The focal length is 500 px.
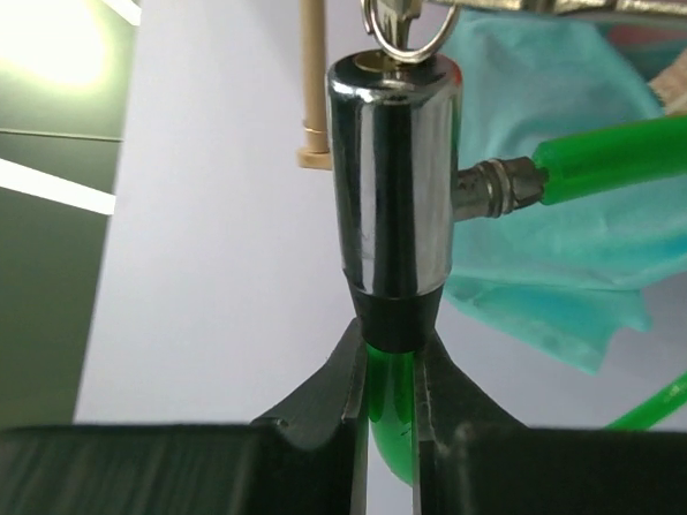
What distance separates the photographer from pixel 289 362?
2.393 ft

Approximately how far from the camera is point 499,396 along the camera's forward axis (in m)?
0.656

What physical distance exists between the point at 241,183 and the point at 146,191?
0.154 m

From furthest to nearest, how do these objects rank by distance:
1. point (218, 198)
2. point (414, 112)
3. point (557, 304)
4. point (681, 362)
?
point (218, 198), point (681, 362), point (557, 304), point (414, 112)

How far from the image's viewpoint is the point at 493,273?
0.484 metres

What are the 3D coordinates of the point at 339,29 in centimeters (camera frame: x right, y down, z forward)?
(-0.4, -33.2, 72.8)

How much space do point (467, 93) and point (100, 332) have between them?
64.5 cm

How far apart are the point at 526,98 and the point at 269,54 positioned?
0.391 m

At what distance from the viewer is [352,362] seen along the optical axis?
105mm

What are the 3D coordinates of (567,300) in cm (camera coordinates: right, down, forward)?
(22.4, 4.3, 47.2)

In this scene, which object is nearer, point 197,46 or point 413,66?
point 413,66

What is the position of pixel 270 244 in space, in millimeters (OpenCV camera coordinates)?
(-105, -18, 747)

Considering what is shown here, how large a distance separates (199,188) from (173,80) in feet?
0.572

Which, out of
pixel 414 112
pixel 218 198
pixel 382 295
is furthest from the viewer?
pixel 218 198

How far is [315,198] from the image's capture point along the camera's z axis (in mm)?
733

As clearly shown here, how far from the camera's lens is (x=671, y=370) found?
60.2cm

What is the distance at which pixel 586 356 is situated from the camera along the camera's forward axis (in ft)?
1.435

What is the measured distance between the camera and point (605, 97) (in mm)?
578

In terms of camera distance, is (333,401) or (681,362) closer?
(333,401)

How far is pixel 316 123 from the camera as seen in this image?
0.597m

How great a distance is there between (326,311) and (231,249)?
17.3 centimetres

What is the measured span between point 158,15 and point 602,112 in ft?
2.210
